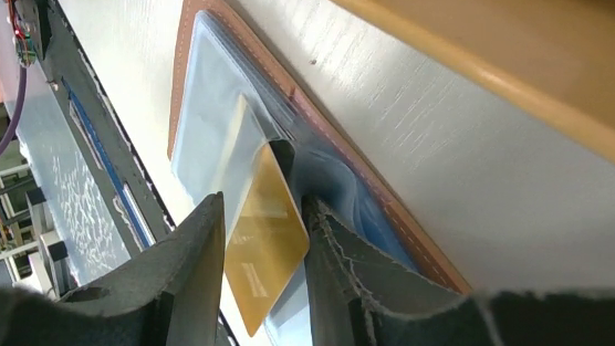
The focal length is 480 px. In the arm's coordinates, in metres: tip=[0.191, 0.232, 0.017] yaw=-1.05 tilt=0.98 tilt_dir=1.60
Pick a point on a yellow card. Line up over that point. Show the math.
Yellow card: at (269, 243)
Spot straight below the gripper: (263, 202)
Gap right in the image ≈ 0.010 m
Gap up in the image ≈ -0.007 m
Image right, in the arm's axes = (cos(yaw), sin(yaw)) = (cos(-1.05), sin(-1.05)) = (0.498, -0.867)
Image up, in the arm's axes = (-sin(yaw), cos(yaw)) = (0.867, 0.498)
Move = gap right × image right + gap up × image up = 0.010 × (0.498, -0.867) + (-0.007) × (0.867, 0.498) = (-0.001, -0.012) m
Target = tip + move = (0.191, 0.232) + (-0.001, -0.012) = (0.190, 0.220) m
Distance to move = √((-0.001)² + (-0.012)²) = 0.012 m
Lined up before the move (within 0.02 m)? 0.012 < 0.02, so yes
